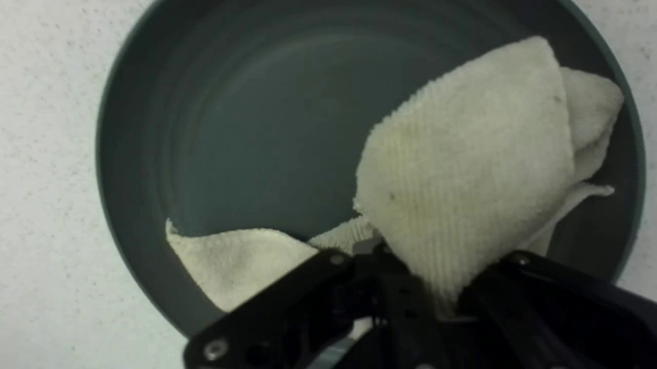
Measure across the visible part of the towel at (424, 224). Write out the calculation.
Real span ≈ 6.3 cm
Endpoints: (373, 127), (460, 291)
Span in the image = √((460 - 373)² + (291 - 127)²) = 186 px
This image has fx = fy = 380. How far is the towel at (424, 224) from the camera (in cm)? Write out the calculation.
Distance from the camera = focal length · real span / span in the image = 380 · 6.3 / 186 = 12.9 cm
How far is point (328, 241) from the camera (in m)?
0.208
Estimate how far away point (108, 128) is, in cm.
18.3
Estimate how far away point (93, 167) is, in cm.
23.5
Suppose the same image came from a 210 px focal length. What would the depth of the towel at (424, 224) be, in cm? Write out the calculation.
Distance from the camera = focal length · real span / span in the image = 210 · 6.3 / 186 = 7.1 cm
